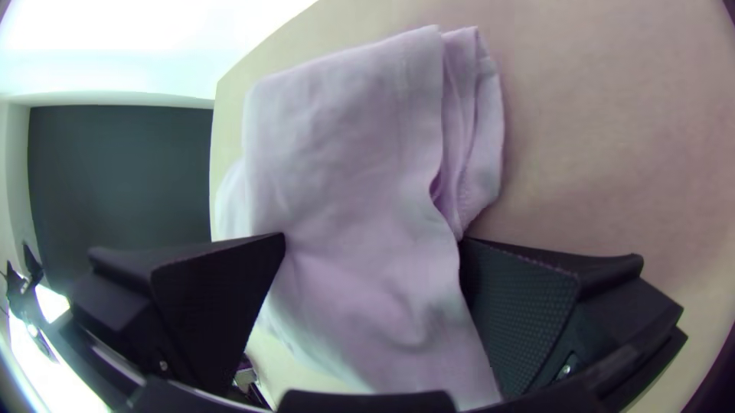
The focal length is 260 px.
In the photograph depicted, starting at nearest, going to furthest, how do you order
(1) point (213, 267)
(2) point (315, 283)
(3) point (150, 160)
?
(1) point (213, 267) → (2) point (315, 283) → (3) point (150, 160)

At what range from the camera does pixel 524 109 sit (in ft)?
0.278

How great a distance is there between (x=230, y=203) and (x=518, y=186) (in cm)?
18.0

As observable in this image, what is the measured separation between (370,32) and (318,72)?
0.063 m

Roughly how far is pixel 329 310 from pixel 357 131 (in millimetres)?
79

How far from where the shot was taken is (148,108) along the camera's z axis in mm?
1107

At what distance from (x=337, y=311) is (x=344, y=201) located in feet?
0.162

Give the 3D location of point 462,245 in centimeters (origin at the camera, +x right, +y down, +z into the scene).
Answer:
(3.6, 2.6, 9.0)

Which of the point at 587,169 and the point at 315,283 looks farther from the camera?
the point at 315,283

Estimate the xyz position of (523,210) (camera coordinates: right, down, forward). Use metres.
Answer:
(0.059, 0.014, 0.086)

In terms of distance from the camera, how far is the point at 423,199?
0.090 m

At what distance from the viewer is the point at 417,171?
9.4cm

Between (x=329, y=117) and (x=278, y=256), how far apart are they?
2.49 inches

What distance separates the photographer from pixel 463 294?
0.089 metres

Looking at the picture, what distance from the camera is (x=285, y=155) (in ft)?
0.372

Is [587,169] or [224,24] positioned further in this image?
[224,24]

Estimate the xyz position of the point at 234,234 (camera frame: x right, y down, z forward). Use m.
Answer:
(-0.097, 0.044, 0.174)

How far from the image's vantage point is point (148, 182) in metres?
1.121

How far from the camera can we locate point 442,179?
91 millimetres

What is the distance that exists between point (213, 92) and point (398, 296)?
84.7 centimetres

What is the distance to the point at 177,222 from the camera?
1242 mm

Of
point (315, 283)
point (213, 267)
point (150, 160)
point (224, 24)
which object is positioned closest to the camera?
point (213, 267)
